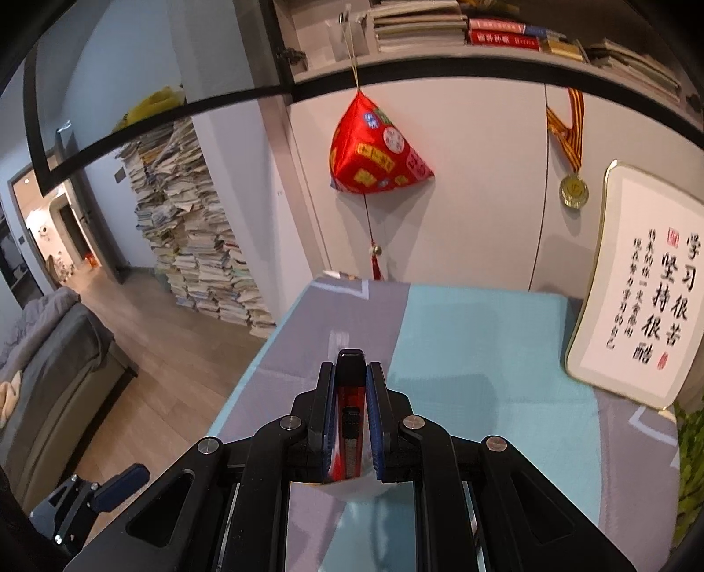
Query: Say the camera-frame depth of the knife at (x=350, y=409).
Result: 12.0 centimetres
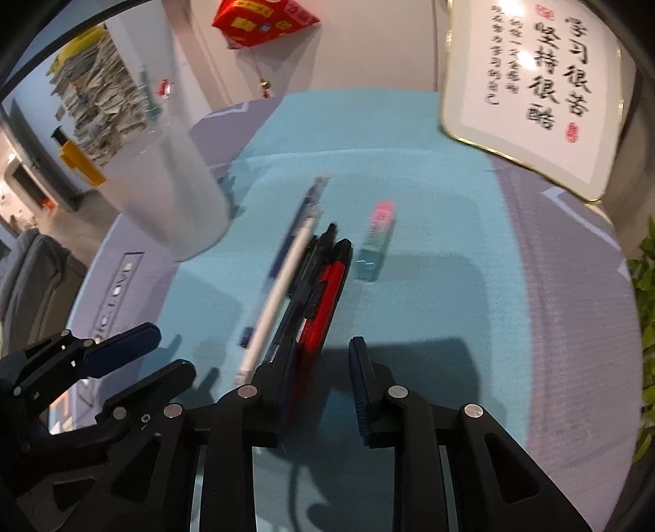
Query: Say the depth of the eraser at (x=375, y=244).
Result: 13.5 centimetres
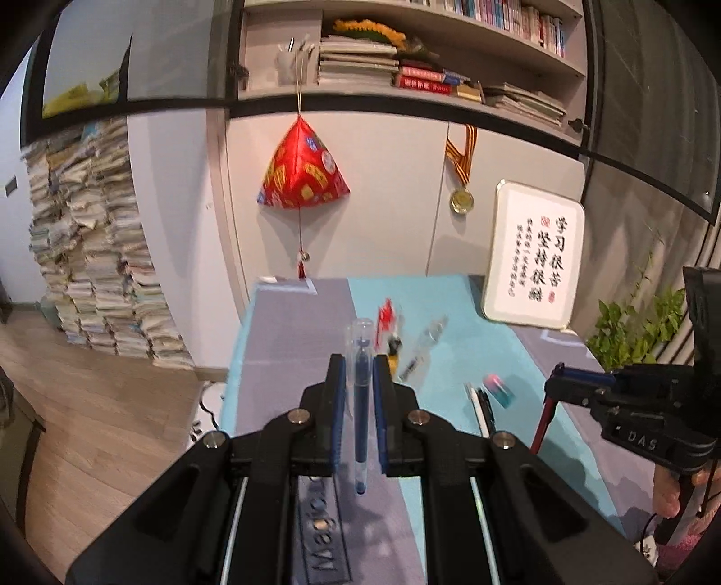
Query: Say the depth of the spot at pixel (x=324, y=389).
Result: 9.4 centimetres
